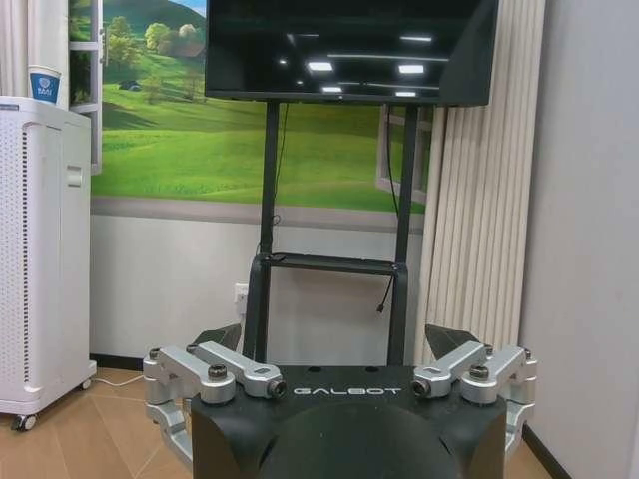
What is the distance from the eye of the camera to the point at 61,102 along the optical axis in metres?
1.509

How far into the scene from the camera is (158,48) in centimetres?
158.2

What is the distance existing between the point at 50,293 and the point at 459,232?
1419 mm

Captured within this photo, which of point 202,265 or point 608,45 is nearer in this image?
point 608,45

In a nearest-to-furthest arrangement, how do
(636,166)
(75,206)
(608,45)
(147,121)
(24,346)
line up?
(636,166), (608,45), (24,346), (75,206), (147,121)

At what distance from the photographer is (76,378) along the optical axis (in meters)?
1.447

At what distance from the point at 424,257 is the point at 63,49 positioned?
1624 mm

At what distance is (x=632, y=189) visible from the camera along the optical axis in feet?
3.114

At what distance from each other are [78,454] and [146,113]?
49.49 inches

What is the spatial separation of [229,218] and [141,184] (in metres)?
0.403

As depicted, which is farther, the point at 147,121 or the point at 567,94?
the point at 147,121

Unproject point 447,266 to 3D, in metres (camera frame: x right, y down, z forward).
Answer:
(0.490, 0.087, 1.431)

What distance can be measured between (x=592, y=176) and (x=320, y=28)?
0.944 metres

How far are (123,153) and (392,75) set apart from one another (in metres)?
1.134

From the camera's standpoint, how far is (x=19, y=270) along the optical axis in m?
1.204

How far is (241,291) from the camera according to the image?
1.646m

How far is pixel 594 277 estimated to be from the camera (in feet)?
3.483

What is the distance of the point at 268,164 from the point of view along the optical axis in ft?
4.816

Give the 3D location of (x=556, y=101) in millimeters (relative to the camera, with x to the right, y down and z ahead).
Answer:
(815, -477, 1299)

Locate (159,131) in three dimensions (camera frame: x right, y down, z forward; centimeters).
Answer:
(-64.1, -46.5, 161.6)

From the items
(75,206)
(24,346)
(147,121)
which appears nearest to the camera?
(24,346)

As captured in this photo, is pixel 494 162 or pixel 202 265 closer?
pixel 494 162

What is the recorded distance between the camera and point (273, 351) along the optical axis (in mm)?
1677
